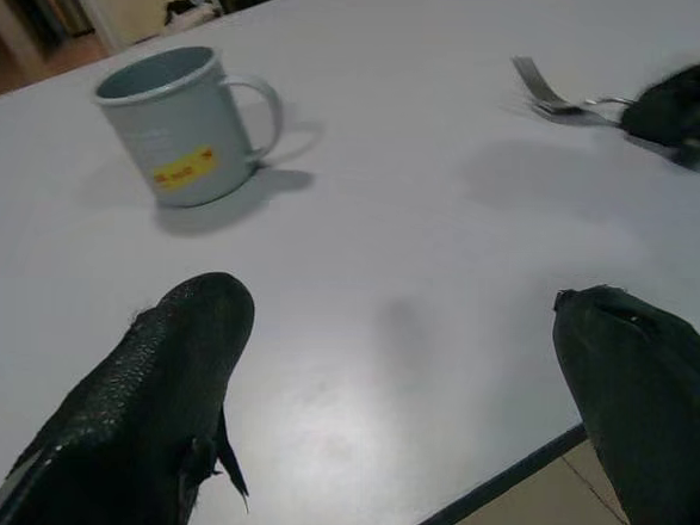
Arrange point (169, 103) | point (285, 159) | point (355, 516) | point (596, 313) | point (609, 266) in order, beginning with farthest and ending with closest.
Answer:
point (285, 159) → point (169, 103) → point (609, 266) → point (355, 516) → point (596, 313)

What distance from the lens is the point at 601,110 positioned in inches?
11.83

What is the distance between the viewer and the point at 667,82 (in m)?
0.256

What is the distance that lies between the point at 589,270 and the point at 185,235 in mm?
226

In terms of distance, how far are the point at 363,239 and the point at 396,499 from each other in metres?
0.136

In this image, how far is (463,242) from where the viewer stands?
0.244 meters

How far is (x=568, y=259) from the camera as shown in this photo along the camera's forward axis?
22.1 cm

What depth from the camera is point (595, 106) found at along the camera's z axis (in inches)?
12.02

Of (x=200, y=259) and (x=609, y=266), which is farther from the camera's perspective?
(x=200, y=259)

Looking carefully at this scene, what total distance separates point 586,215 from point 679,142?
74 millimetres

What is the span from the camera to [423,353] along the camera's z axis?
20.2cm

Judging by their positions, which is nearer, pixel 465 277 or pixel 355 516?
pixel 355 516

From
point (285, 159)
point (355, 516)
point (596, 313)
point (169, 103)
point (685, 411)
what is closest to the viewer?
point (685, 411)

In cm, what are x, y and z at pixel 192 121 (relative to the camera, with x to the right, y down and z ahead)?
(-9.2, -8.2, 28.3)

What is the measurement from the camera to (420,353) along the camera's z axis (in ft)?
0.665

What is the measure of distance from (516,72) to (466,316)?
0.235 metres

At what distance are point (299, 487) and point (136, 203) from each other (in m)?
0.243

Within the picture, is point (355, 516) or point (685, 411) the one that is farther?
point (355, 516)

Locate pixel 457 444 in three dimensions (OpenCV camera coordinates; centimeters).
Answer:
(3.8, 6.5, 17.2)

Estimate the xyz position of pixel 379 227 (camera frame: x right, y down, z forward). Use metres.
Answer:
(0.017, -0.019, 0.267)

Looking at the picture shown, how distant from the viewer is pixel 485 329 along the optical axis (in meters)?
0.204

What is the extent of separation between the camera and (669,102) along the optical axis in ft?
0.826
